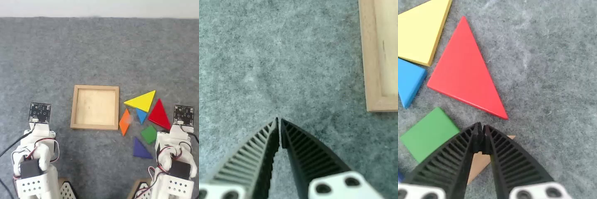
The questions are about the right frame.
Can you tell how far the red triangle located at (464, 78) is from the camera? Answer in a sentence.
The picture puts the red triangle located at (464, 78) at a depth of 14.6cm.
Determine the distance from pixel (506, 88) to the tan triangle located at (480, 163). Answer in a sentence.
The actual distance between pixel (506, 88) and the tan triangle located at (480, 163) is close to 6.2cm.
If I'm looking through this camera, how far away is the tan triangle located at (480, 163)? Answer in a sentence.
In camera coordinates, the tan triangle located at (480, 163) has a depth of 13.3cm.
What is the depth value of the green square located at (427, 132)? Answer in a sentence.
The camera sees the green square located at (427, 132) at a depth of 13.5cm.
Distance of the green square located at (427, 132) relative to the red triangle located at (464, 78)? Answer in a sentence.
The distance of the red triangle located at (464, 78) from the green square located at (427, 132) is about 4.9cm.
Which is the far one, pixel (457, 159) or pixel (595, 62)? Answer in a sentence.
From the camera's viewpoint, the farther of pixel (457, 159) and pixel (595, 62) is pixel (595, 62).
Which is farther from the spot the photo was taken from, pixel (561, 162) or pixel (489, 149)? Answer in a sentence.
Between pixel (561, 162) and pixel (489, 149), the object deeper in the scene is pixel (561, 162).
